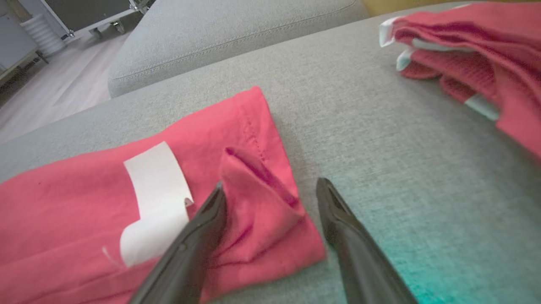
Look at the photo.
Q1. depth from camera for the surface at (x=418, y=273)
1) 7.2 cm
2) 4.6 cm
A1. 1

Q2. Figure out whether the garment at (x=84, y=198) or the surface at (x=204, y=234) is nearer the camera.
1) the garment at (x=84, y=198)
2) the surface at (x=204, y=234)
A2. 2

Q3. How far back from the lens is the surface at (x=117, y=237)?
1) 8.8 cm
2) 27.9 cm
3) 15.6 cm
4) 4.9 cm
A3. 1

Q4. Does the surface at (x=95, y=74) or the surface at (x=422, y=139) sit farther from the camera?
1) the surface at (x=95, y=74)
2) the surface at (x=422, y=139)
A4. 1

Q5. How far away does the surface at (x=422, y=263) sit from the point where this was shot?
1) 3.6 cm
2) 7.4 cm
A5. 2

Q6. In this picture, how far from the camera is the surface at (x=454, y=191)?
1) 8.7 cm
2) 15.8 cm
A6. 1

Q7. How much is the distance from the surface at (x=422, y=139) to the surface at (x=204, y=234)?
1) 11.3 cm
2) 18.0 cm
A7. 1

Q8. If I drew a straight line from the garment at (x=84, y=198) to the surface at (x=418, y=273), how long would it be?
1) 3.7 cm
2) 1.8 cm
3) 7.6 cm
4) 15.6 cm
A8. 4

